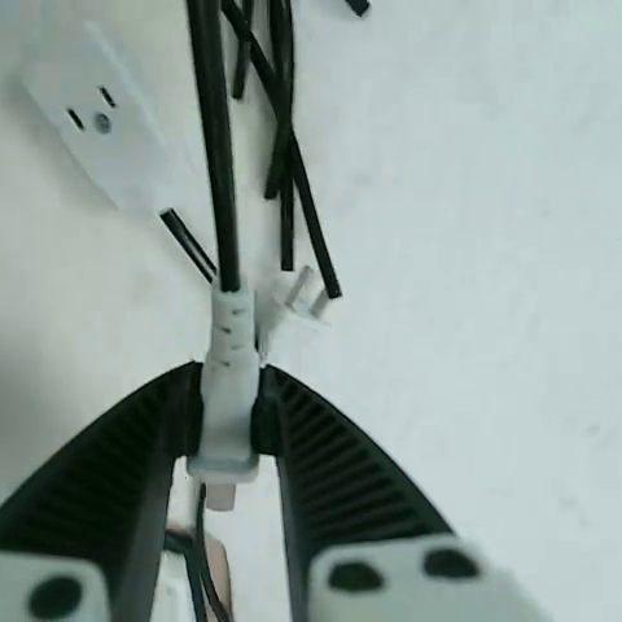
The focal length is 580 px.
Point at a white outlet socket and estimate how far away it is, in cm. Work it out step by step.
Position in the image: (82, 84)
Opposite edges: (73, 153), (150, 99)
Apparent size = √((150 - 73)² + (153 - 99)²) = 94 px
Actual size ≈ 3.1 cm
Depth = focal length · actual size / apparent size = 580 · 3.1 / 94 = 19.1 cm
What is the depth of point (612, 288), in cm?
22.1
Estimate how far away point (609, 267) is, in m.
0.22
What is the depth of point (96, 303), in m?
0.21
